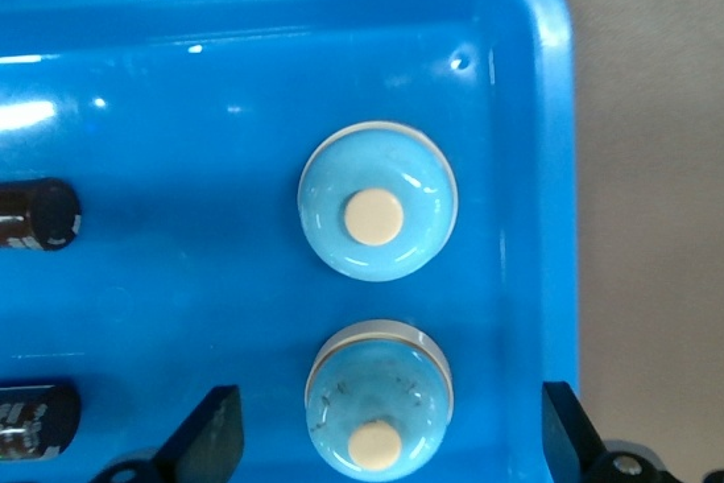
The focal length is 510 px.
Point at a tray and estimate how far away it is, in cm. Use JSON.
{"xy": [180, 85], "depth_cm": 20.8}
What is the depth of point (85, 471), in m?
0.239
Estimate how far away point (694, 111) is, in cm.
21.4
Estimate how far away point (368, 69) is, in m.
0.208
